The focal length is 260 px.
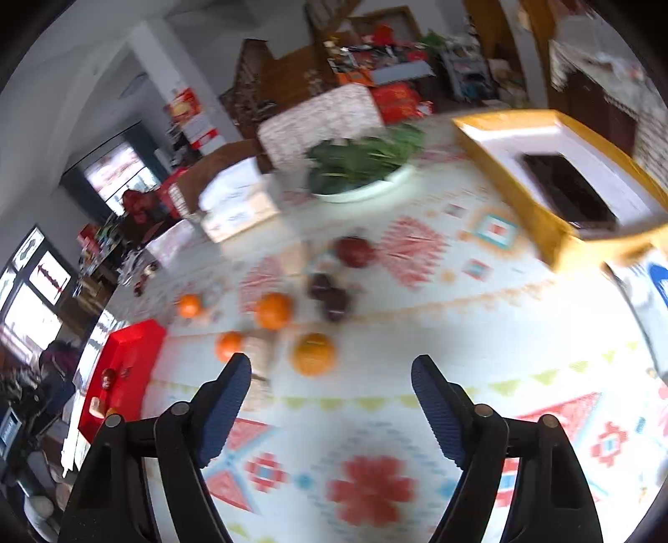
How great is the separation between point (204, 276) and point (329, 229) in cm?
23.5

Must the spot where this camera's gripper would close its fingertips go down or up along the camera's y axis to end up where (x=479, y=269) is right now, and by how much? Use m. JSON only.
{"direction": "up", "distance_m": 0.053}

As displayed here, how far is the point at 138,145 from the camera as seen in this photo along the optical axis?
4.538 meters

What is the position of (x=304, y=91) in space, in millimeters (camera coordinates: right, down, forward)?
(-358, -2765, 2808)

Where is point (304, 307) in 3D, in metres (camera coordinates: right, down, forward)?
(-0.025, 0.018, 0.251)

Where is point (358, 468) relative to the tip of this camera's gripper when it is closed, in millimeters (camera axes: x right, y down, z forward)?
(17, 80, 6)

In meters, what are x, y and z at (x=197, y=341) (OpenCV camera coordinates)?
(-0.169, 0.068, 0.294)

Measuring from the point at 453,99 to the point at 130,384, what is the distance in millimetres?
4255

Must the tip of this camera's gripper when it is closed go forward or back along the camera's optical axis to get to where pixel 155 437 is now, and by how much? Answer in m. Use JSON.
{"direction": "back", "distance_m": 0.076}

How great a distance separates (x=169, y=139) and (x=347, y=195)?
24.456 ft

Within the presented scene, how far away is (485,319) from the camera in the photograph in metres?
0.163

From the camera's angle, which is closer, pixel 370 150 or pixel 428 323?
pixel 428 323

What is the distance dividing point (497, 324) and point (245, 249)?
1.169 feet

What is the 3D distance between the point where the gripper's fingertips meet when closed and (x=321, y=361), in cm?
4.9

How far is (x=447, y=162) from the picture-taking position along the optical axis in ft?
1.038

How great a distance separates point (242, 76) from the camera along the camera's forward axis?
2.634 m

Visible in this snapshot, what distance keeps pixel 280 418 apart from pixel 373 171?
0.290 m

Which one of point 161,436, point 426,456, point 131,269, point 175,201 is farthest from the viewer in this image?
point 175,201

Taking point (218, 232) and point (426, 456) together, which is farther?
point (218, 232)

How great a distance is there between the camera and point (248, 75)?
2777 millimetres

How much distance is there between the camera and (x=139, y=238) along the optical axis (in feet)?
9.351

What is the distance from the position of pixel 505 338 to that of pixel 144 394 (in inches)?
16.62

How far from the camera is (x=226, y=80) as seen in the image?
3443 millimetres

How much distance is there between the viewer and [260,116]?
2955 mm

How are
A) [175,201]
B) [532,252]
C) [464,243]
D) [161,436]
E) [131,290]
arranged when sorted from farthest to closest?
[175,201]
[131,290]
[464,243]
[532,252]
[161,436]

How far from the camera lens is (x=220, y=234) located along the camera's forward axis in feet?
1.424

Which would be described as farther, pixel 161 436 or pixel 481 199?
pixel 481 199
